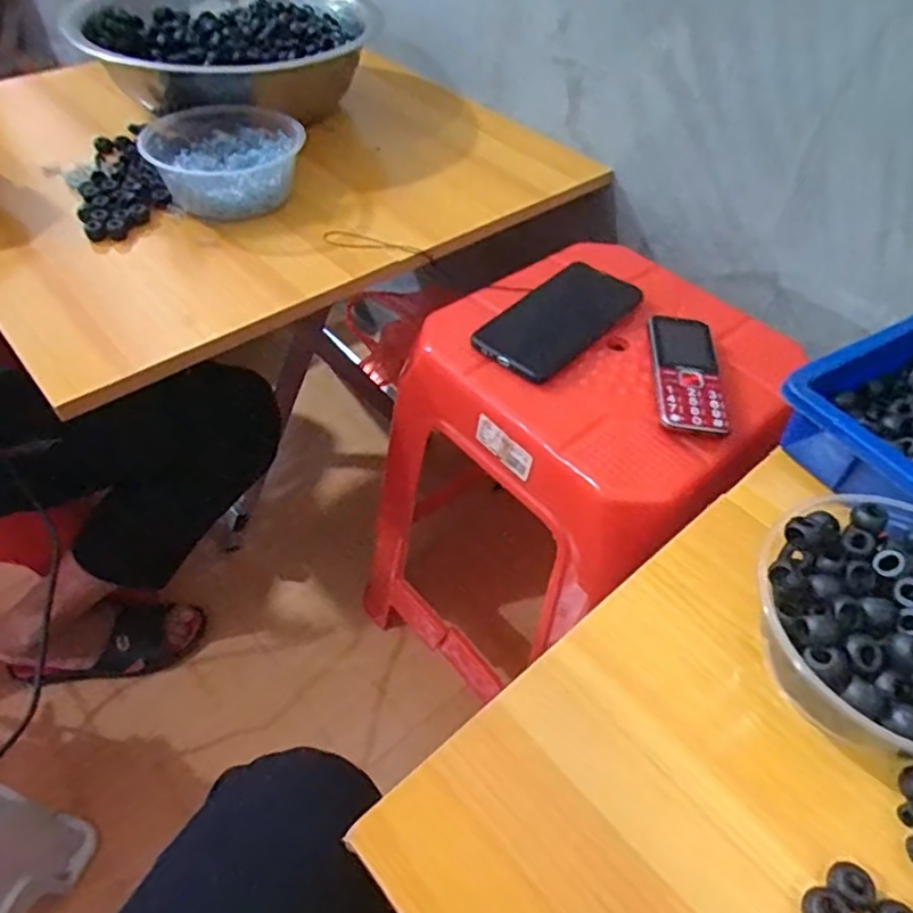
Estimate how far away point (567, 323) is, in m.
0.577
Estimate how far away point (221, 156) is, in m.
0.598
